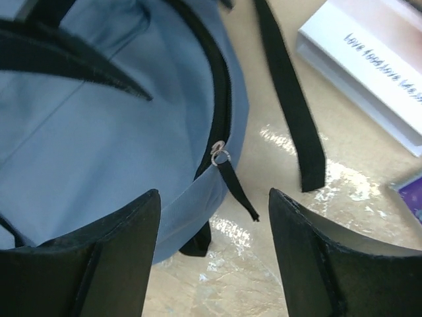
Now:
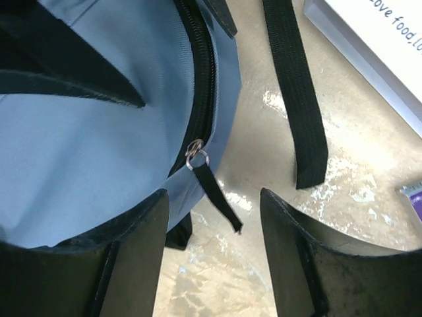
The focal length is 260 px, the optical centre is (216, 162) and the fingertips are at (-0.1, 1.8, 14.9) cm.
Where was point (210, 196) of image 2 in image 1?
[232, 191]
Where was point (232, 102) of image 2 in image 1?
[244, 115]
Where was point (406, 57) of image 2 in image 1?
[377, 78]
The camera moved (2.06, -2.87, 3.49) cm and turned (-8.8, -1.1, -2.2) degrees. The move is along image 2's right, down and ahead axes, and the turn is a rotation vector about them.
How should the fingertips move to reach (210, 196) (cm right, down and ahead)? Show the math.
Match in image 1: (232, 191)
Lens distortion: small
With the camera's turn undone = (232, 191) rotated by (8.8, 1.1, 2.2) degrees = (237, 152)
Disparity in y = 152 − 196 = -44 px
Pixels from centre = 152 − 162 = -10 px
Depth = (focal length × move down − pixels from centre × move ahead) / disparity = (260 × (-2.87) − (-10) × 3.49) / (-44) = (-746.2 − (-34.9)) / (-44) = -711.3 / (-44) = 16.2 cm
Right of the camera = (x − centre x) × depth / focal length = (210 − 216) × 16.2 / 260 = -0.4 cm
Down from the camera = (y − centre y) × depth / focal length = (196 − 162) × 16.2 / 260 = 2.1 cm
Offset = (right, down, depth) − fingertips = (-0.4, 2.1, 16.2) − (-0.1, 1.8, 14.9) = (-0.3, 0.3, 1.3) cm
Is that point where the fingertips would close? maybe
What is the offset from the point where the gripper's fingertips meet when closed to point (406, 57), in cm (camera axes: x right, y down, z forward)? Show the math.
Match in image 1: (377, 78)
Lens distortion: small
With the camera's turn undone = (377, 78) rotated by (8.8, 1.1, 2.2) degrees = (399, 37)
Disparity in y = 37 − 57 = -20 px
Pixels from centre = 37 − 162 = -125 px
Depth = (focal length × move down − pixels from centre × move ahead) / disparity = (260 × (-2.87) − (-125) × 3.49) / (-20) = (-746.2 − (-436.25)) / (-20) = -309.95 / (-20) = 15.5 cm
Right of the camera ≈ 11.5 cm
Down from the camera ≈ -6.4 cm
Offset = (right, down, depth) − fingertips = (11.5, -6.4, 15.5) − (-0.1, 1.8, 14.9) = (11.6, -8.2, 0.6) cm
Is that point where the fingertips would close? no
